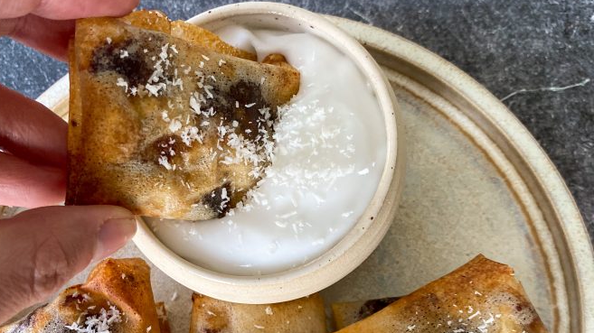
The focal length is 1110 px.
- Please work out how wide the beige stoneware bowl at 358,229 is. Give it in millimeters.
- approximately 88 mm
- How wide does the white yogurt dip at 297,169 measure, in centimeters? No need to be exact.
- approximately 7 cm
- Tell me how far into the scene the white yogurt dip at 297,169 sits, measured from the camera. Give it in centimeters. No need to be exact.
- approximately 34 cm
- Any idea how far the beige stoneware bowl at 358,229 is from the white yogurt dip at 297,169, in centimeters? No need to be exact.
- approximately 3 cm
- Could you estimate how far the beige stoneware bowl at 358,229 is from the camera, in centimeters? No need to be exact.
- approximately 34 cm
